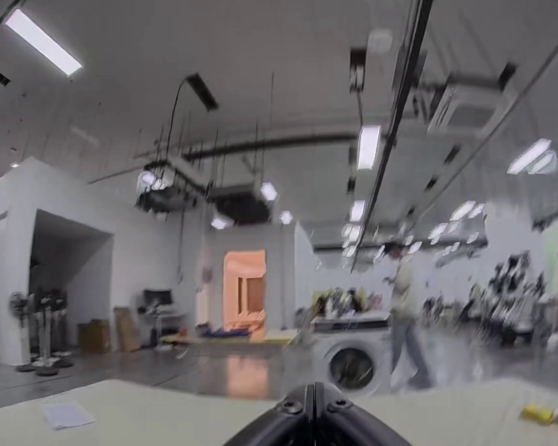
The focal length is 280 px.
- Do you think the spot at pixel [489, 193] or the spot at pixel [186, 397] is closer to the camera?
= spot at pixel [186, 397]
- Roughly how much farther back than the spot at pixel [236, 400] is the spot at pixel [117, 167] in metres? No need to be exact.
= 7.2
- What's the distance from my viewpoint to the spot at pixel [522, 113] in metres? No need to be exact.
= 5.0
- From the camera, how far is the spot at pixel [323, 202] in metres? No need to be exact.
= 9.7
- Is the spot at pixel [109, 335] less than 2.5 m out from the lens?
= No
